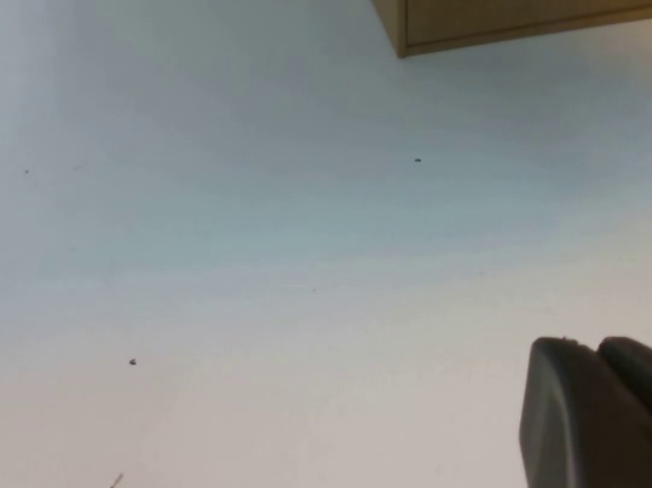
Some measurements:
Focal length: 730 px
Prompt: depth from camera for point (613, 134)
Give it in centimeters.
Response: Around 36.3 cm.

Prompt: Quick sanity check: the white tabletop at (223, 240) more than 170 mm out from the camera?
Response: yep

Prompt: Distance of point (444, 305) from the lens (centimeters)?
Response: Its depth is about 28.8 cm.

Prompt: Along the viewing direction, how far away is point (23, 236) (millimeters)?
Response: It's 333 mm away.

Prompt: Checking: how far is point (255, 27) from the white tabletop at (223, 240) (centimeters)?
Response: About 20.3 cm, straight-line.

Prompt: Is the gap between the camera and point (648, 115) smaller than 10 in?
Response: nope

